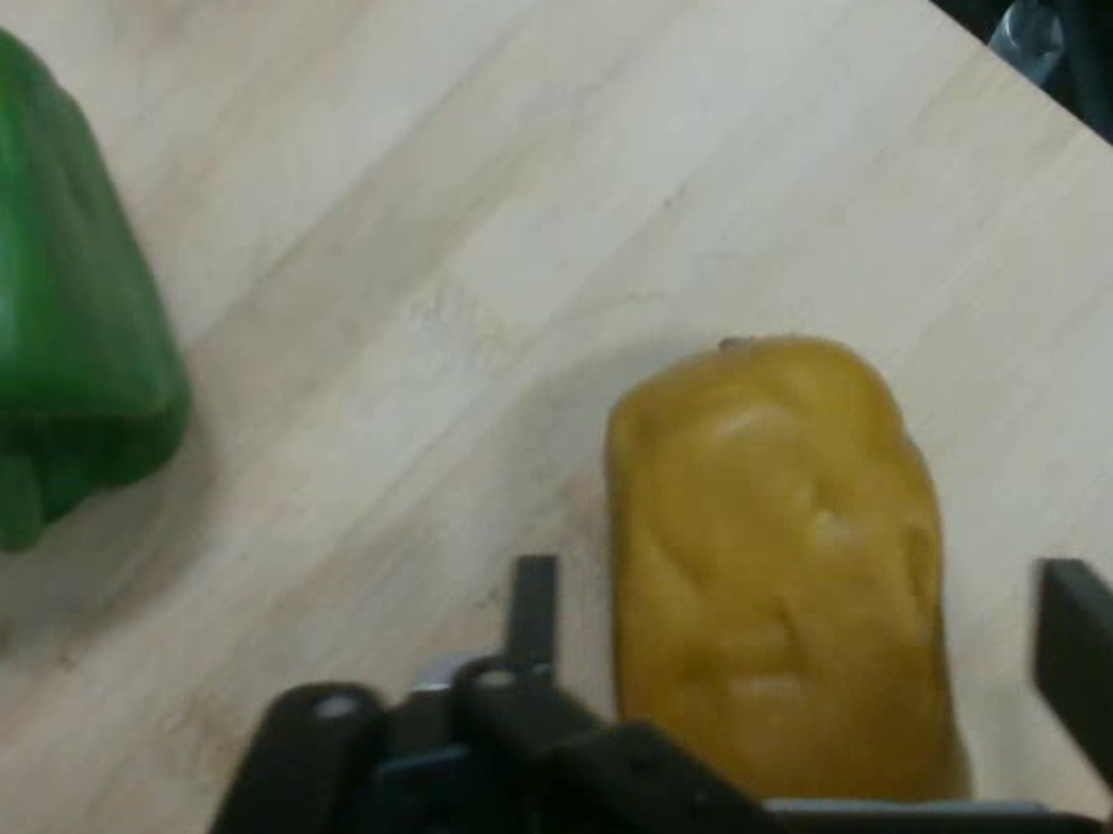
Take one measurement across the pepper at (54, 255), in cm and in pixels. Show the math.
True size ≈ 8.0 cm
Endpoints: (54, 80), (54, 522)
Size in pixels = 522 − 80 = 442 px
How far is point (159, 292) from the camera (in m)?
0.252
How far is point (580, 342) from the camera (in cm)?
24.7
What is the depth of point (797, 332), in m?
0.245
